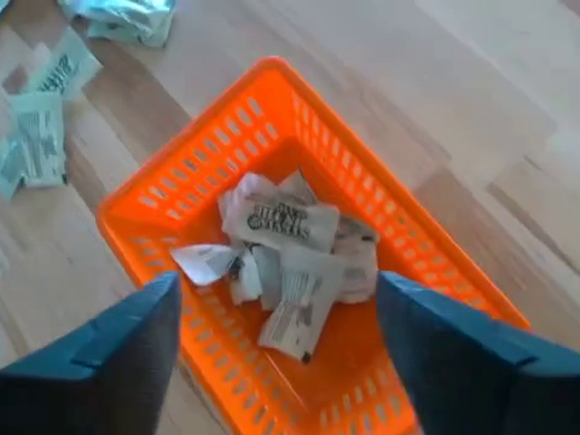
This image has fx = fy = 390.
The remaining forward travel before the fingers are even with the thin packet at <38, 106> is 171 millimeters.
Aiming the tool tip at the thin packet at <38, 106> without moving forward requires 149 millimeters left and 35 millimeters up.
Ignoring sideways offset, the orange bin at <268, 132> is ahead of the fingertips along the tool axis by 118 millimeters.
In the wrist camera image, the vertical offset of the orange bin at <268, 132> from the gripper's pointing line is 25 millimeters up.
